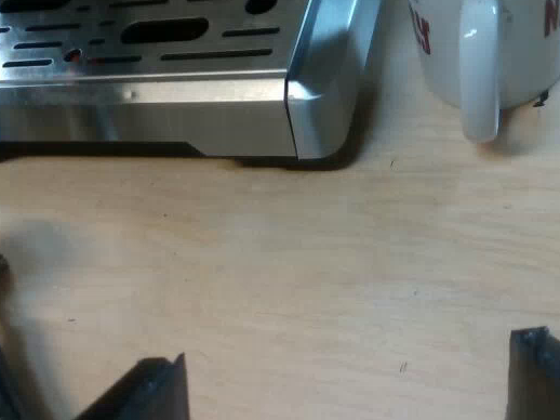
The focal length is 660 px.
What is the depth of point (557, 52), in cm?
34.4
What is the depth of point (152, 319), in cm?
34.3
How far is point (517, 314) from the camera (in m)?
0.296
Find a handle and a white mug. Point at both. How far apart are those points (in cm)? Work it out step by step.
Handle: at (480, 100), depth: about 30.0 cm
White mug: at (492, 29), depth: about 28.4 cm
Offset across the image: about 2.7 cm
Depth offset = 30.0 - 28.4 = 1.6 cm
Distance = sqrt(offset across the image^2 + depth offset^2) = sqrt(2.7^2 + 1.6^2) = 3.1 cm
